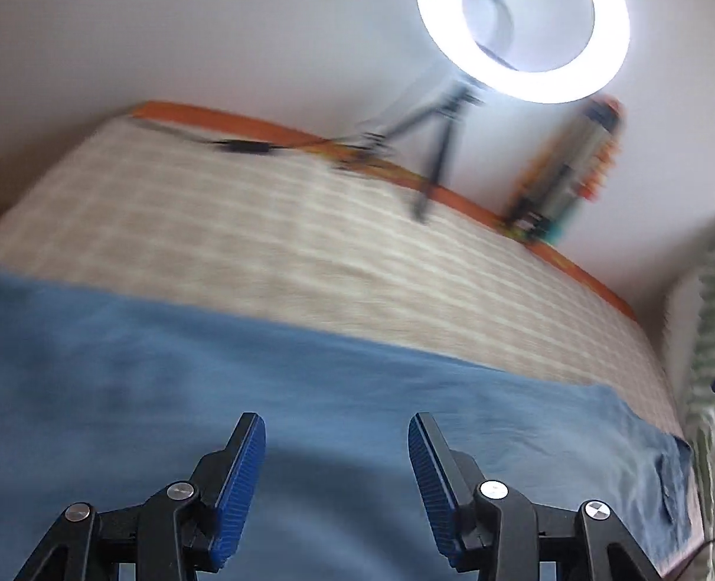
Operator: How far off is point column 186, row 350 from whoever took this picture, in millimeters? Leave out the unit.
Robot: 213
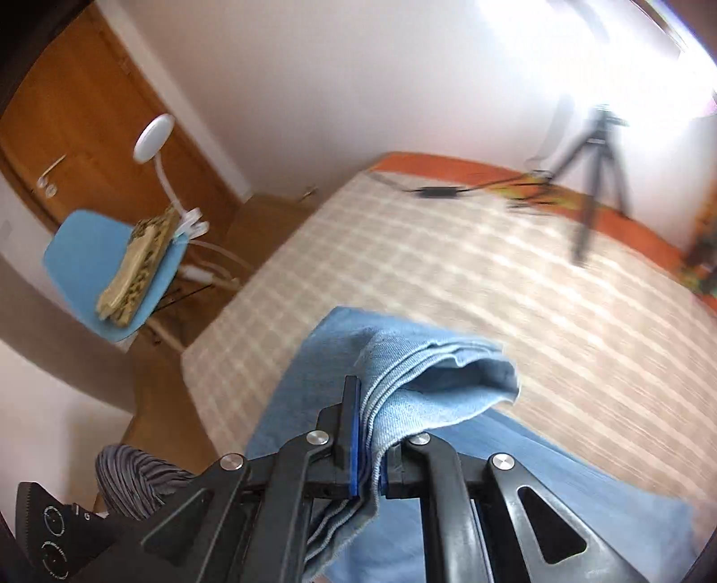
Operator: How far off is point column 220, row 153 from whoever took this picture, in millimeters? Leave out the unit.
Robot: 1214
